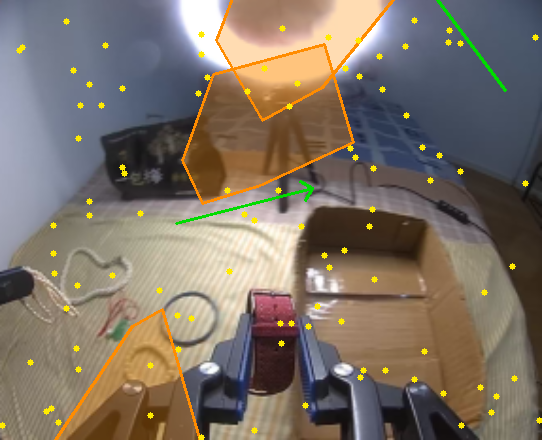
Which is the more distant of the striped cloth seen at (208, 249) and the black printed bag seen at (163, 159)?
the black printed bag

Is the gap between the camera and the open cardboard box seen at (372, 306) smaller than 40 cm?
yes

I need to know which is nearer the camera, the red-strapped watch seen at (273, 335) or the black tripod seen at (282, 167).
the red-strapped watch

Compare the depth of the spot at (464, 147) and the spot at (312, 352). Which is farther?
the spot at (464, 147)

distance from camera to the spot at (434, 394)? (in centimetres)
5.4 cm

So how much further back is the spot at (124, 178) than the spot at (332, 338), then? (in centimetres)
20.8 cm

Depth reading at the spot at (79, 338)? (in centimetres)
22.9 cm

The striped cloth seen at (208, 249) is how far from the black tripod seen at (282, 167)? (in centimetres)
17.5 cm

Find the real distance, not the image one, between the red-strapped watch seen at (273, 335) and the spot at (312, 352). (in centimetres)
2.2 cm

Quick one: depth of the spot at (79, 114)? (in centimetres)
48.8 cm

